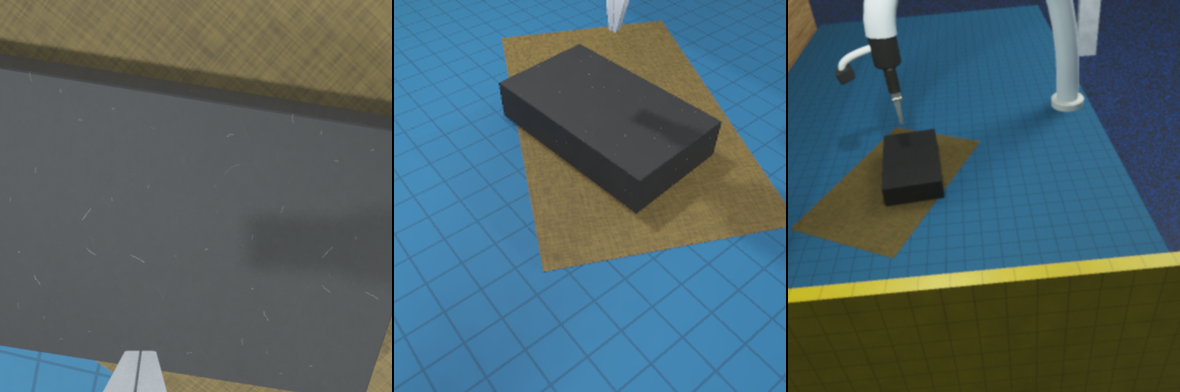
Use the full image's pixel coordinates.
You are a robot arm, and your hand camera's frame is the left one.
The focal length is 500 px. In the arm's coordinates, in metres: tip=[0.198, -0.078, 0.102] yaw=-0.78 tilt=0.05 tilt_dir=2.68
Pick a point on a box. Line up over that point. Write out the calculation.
Box: pixel (151, 218)
Where the gripper would land: (164, 236)
Offset right in the image ≈ -0.006 m
Offset up in the image ≈ 0.009 m
Image right, in the arm's axes = (cos(yaw), sin(yaw)) = (cos(-0.78), sin(-0.78)) = (0.711, -0.703)
Image up, in the arm's axes = (-sin(yaw), cos(yaw)) = (0.703, 0.711)
Move = offset right × image right + offset up × image up = -0.006 × (0.711, -0.703) + 0.009 × (0.703, 0.711) = (0.002, 0.011) m
Target = tip + move = (0.198, -0.078) + (0.002, 0.011) = (0.200, -0.067) m
Length of the move = √(0.002² + 0.011²) = 0.011 m
Already lined up (within 0.02 m)? 0.011 < 0.02, so yes
